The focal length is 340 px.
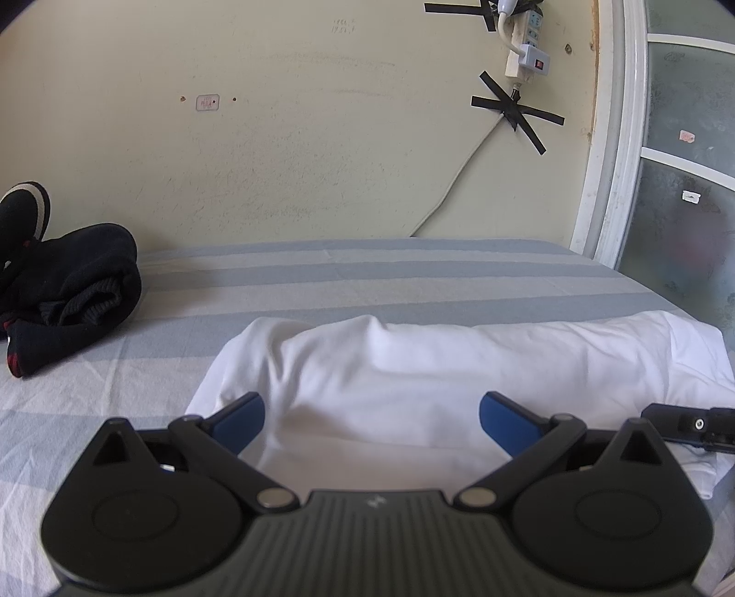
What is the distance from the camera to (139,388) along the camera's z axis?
0.595 ft

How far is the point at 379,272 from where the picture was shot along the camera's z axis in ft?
1.242

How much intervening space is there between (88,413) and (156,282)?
202 millimetres

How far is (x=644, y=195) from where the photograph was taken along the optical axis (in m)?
0.485

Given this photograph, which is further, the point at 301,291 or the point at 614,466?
the point at 301,291

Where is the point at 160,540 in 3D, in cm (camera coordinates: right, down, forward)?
(-3.7, 3.8, 4.1)

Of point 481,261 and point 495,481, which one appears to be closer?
point 495,481

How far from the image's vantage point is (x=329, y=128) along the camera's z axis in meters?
0.437

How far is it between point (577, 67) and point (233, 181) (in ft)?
2.258

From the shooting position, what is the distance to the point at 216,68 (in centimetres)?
34.5

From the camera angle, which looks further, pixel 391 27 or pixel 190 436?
pixel 391 27

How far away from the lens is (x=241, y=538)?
1.86 inches

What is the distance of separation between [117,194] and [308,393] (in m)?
0.475

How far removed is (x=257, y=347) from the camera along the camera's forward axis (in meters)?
0.169

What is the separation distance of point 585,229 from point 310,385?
0.697 meters

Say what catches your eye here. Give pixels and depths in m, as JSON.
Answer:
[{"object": "white garment", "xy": [437, 368], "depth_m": 0.174}, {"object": "power strip", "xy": [514, 64], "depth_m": 0.415}]

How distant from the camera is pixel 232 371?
0.156m

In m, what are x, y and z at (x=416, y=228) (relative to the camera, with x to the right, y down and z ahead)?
(0.071, -0.147, 0.550)
